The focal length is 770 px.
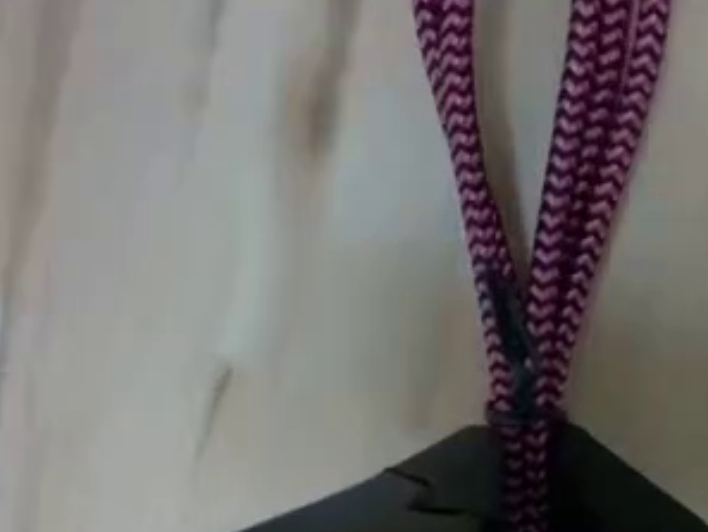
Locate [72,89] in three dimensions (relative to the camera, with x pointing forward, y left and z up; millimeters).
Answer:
(124, 42, 26)

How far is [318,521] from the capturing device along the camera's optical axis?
68mm

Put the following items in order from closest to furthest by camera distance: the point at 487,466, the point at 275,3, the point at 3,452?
1. the point at 487,466
2. the point at 275,3
3. the point at 3,452

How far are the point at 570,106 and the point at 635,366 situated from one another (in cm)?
3.4

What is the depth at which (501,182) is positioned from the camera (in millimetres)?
100

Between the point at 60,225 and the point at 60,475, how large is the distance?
0.04 m

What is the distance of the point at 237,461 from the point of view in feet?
0.40

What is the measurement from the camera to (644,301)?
95 millimetres

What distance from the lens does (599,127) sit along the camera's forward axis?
93 mm

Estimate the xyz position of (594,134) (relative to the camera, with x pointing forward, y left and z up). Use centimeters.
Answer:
(9.3, -2.9, 1.6)

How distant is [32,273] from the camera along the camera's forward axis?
133mm

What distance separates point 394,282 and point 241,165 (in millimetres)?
28

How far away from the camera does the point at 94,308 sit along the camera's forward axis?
0.13 meters

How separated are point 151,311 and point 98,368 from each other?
0.01 m

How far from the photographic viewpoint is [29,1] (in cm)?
12.5

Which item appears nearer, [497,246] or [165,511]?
[497,246]

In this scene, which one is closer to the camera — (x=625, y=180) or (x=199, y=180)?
(x=625, y=180)

